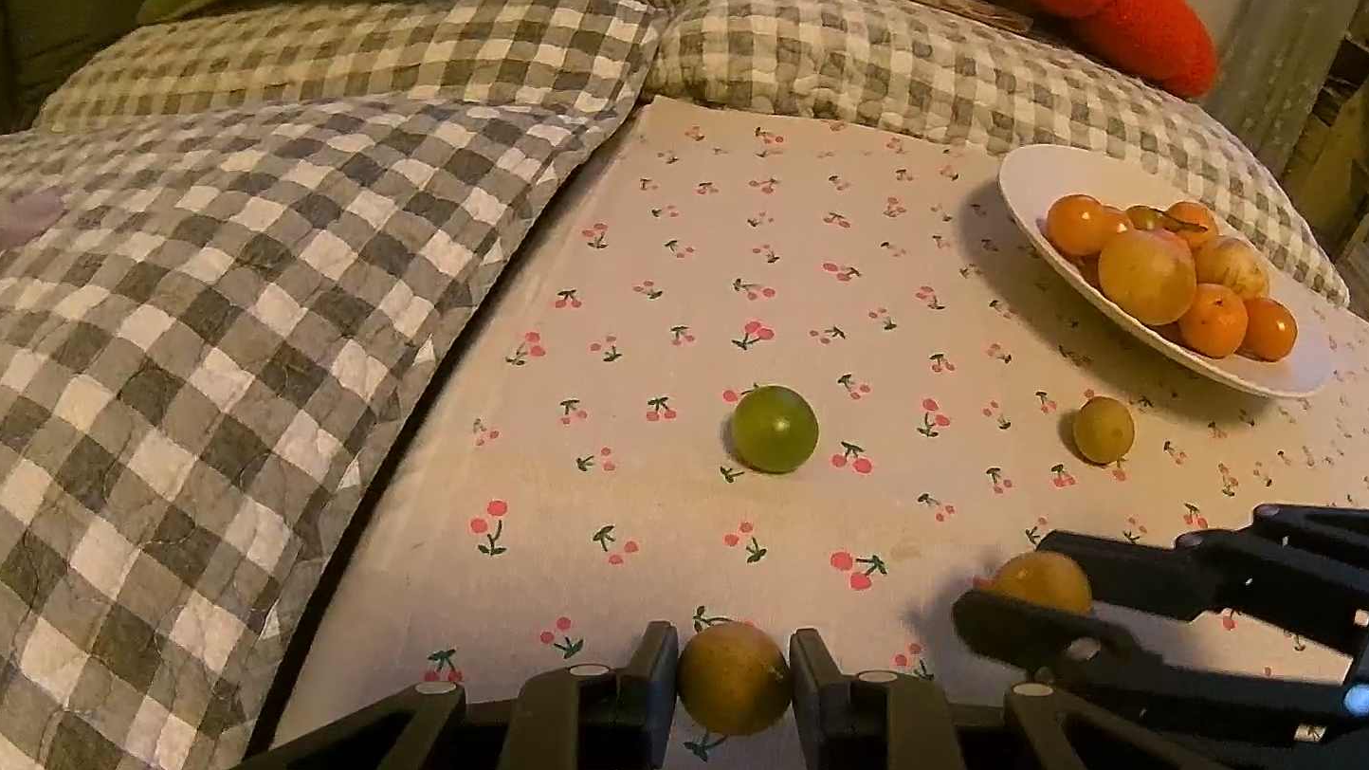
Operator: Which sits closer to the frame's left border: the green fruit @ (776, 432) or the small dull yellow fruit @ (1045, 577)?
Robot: the green fruit
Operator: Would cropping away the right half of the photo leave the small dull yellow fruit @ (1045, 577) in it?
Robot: no
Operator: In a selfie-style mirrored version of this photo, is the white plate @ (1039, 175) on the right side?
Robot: no
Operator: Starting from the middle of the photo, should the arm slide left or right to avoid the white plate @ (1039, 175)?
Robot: left
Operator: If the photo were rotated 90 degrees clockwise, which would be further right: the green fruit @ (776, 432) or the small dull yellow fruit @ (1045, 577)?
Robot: the green fruit
